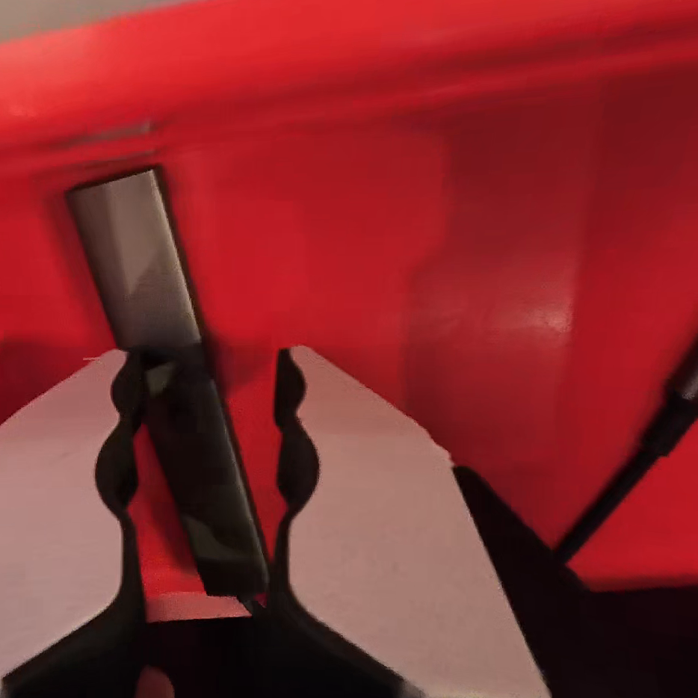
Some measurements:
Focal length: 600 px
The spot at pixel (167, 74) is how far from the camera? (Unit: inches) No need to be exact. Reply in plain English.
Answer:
The distance from the camera to the spot at pixel (167, 74) is 2 inches.
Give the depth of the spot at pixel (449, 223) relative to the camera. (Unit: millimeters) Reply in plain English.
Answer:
Looking through the camera, the spot at pixel (449, 223) is about 145 millimeters away.
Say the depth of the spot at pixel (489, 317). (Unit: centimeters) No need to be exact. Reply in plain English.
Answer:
The camera is separated from the spot at pixel (489, 317) by 16 centimeters.
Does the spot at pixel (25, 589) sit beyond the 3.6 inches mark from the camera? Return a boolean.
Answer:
False
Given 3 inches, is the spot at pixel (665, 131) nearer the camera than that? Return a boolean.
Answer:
False
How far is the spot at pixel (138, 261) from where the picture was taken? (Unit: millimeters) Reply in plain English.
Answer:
Relative to the camera, the spot at pixel (138, 261) sits at a depth of 130 millimeters.
